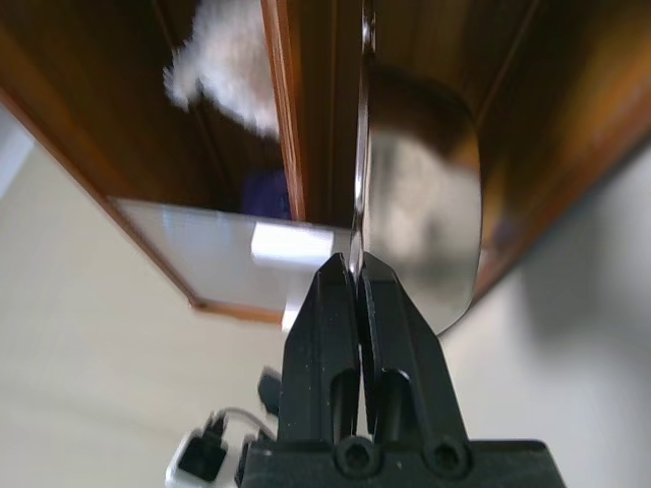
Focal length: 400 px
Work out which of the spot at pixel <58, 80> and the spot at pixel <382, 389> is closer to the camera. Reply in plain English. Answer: Of the spot at pixel <58, 80> and the spot at pixel <382, 389>, the lower depth value goes to the spot at pixel <382, 389>.
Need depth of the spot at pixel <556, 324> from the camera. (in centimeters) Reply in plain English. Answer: The camera is separated from the spot at pixel <556, 324> by 25.1 centimetres.
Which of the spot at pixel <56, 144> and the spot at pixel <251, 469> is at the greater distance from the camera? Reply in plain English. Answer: Out of the spot at pixel <56, 144> and the spot at pixel <251, 469>, the one further from the camera is the spot at pixel <56, 144>.
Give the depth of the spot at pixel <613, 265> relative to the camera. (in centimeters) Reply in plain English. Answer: The spot at pixel <613, 265> lies at roughly 20.6 centimetres from the camera.
